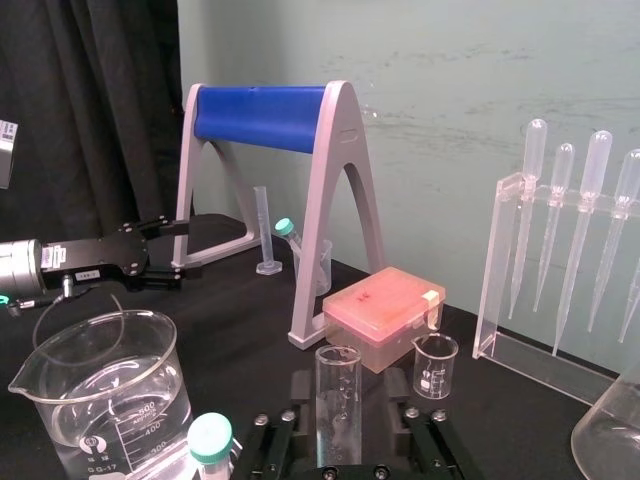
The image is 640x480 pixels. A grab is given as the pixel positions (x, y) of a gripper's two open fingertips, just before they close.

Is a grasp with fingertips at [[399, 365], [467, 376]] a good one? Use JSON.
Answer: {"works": true}

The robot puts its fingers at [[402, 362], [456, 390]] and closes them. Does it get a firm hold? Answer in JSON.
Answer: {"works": true}

